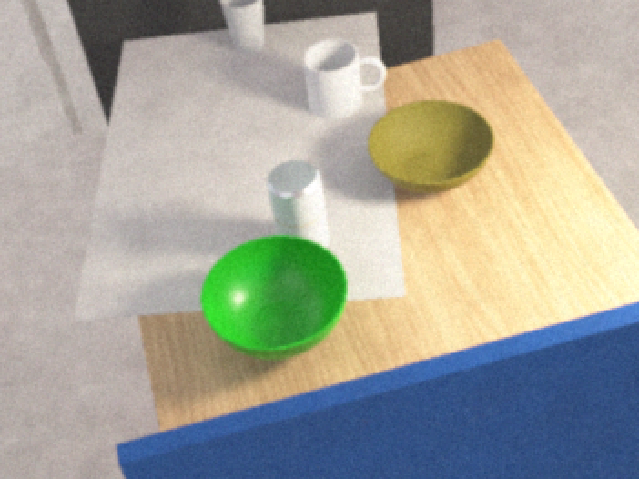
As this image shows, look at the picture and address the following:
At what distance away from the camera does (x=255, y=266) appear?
4.121 ft

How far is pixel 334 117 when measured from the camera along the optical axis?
1480mm

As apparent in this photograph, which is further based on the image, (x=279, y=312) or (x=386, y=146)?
(x=386, y=146)

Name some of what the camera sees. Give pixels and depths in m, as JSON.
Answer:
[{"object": "mug", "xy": [341, 84], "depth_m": 1.438}, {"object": "cup", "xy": [244, 17], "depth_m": 1.550}, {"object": "bowl", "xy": [430, 144], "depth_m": 1.416}, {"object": "can", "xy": [297, 201], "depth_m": 1.218}]

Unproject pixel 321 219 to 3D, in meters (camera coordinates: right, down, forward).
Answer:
(0.002, -0.025, 1.265)

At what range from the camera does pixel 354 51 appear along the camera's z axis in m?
1.46

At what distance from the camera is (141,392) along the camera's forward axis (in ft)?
6.69

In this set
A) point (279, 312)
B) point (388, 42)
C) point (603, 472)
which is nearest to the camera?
point (603, 472)

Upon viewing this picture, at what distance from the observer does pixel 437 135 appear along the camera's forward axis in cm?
141.5

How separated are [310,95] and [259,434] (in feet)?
2.43

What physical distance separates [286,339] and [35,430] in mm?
988

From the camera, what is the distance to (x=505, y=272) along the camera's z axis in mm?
1258

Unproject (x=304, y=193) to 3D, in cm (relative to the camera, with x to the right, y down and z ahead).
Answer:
(-1.8, -5.5, 121.5)

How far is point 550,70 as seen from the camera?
2.59 m

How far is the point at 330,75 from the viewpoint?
142.3cm

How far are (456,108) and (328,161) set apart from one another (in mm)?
188

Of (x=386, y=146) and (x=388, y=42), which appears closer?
(x=386, y=146)

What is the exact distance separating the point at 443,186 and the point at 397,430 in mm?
485
